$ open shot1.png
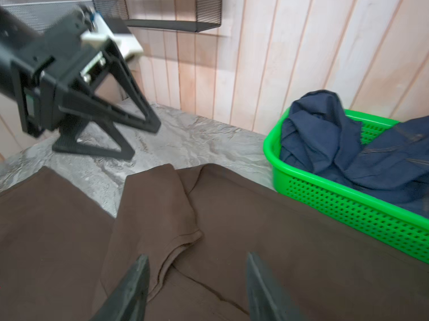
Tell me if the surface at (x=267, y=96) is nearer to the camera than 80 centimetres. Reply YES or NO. YES.
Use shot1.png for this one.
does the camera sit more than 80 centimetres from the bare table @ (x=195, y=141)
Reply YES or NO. NO.
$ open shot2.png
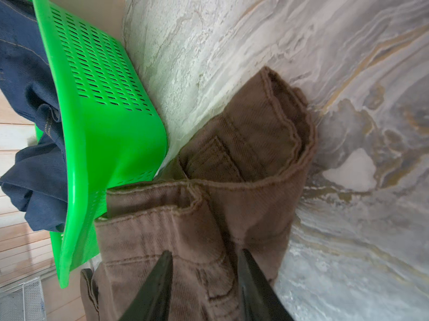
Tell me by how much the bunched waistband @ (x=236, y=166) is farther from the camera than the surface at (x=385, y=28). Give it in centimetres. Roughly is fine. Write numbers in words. Four centimetres.
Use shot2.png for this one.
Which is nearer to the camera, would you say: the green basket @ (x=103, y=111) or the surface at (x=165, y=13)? The green basket @ (x=103, y=111).
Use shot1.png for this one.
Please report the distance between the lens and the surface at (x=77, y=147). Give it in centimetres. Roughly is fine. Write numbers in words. Eighteen centimetres.
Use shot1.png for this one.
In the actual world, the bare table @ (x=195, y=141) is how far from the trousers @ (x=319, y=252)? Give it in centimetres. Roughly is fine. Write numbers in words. Thirty-six centimetres.
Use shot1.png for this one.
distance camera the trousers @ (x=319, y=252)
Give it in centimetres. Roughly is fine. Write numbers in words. Thirty-three centimetres.
